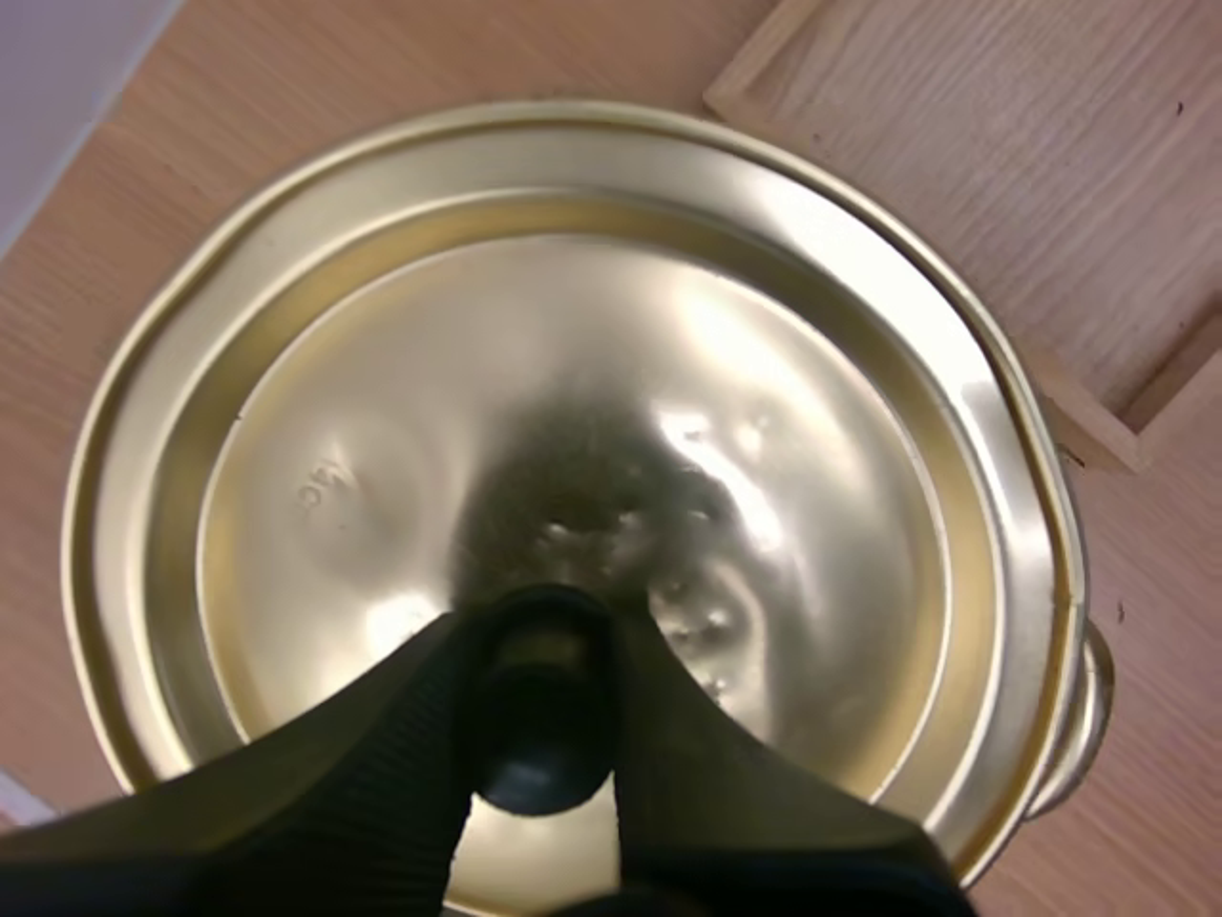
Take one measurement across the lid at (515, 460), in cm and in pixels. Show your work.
True size ≈ 15.7 cm
Edge pixels: (92, 414), (1072, 522)
Apparent size = √((1072 − 92)² + (522 − 414)²) = 986 px
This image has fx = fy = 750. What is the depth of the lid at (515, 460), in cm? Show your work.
Depth = focal length × true size / apparent size = 750 × 15.7 / 986 = 11.9 cm
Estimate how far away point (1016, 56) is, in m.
0.223
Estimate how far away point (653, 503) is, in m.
0.125
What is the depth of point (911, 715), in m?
0.125
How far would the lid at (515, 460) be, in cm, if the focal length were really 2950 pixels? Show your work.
Depth = focal length × true size / apparent size = 2950 × 15.7 / 986 = 47.0 cm
